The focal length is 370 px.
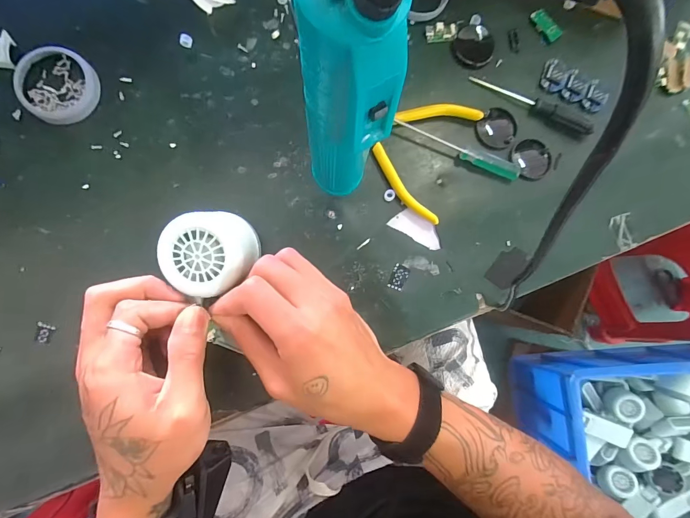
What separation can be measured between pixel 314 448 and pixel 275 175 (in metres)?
0.384

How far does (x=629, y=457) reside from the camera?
674 millimetres

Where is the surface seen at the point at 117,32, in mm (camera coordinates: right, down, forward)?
(-188, -186, 323)

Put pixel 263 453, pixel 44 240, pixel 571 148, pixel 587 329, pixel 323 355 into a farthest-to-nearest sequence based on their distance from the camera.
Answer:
pixel 587 329 → pixel 263 453 → pixel 571 148 → pixel 44 240 → pixel 323 355

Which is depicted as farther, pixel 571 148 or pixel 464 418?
pixel 571 148

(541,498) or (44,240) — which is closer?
(541,498)

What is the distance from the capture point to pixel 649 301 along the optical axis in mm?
1115

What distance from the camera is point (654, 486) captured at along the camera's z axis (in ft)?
2.239

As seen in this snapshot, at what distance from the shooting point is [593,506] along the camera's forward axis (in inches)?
10.84

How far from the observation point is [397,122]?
1.067ft

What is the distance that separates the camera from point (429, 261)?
317mm

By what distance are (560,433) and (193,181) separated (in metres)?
0.725

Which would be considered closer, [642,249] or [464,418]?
[464,418]

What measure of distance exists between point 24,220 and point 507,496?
439 mm

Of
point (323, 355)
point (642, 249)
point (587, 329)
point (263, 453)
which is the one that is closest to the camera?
point (323, 355)

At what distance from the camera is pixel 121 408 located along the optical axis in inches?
8.55

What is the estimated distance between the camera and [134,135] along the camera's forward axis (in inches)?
12.50

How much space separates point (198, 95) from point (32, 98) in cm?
12.6

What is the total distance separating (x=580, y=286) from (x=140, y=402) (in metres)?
0.905

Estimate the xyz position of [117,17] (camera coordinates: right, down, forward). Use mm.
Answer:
(-187, -198, 323)

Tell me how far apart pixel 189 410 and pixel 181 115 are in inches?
9.24

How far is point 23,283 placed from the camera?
299mm

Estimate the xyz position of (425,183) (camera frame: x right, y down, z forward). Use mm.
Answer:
(72, -66, 329)
